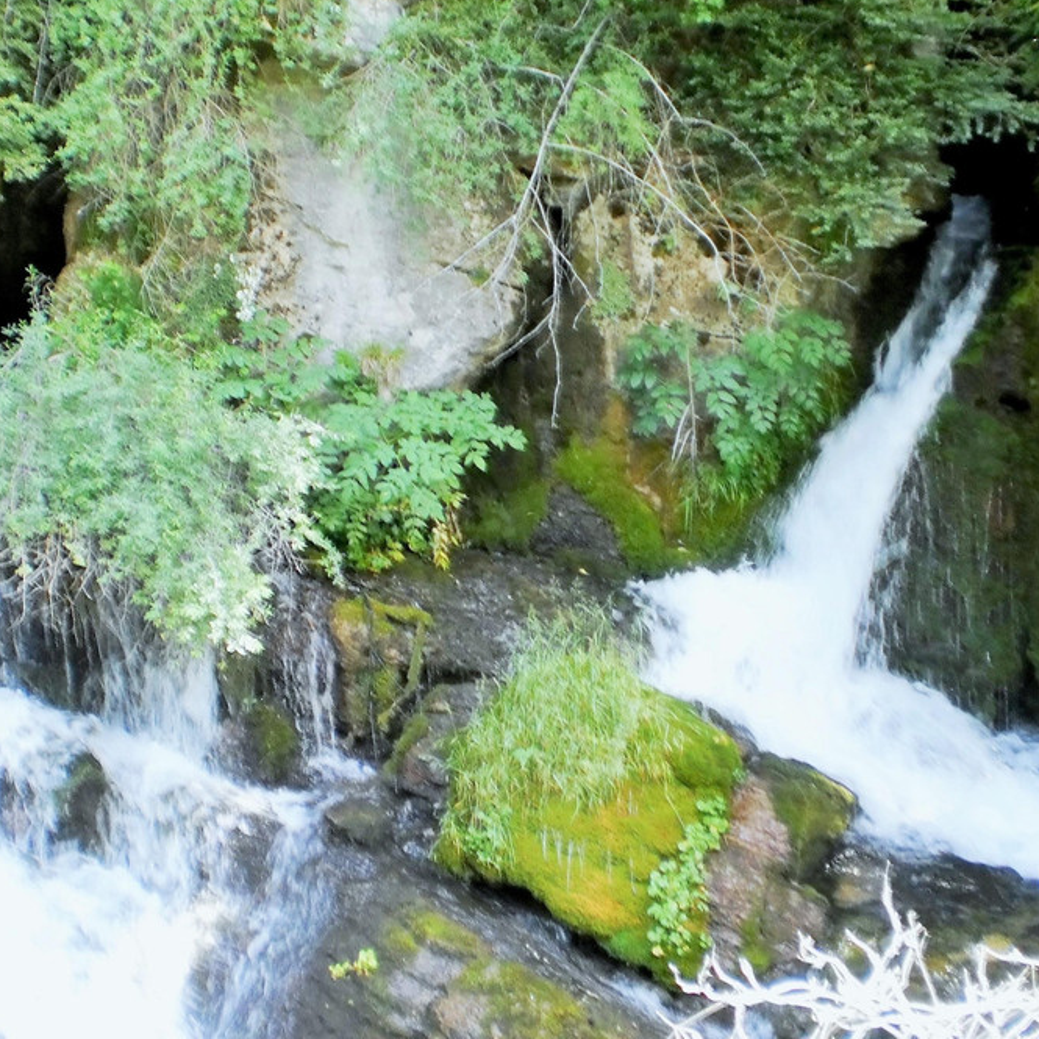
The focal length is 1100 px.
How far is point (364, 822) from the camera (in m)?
4.941
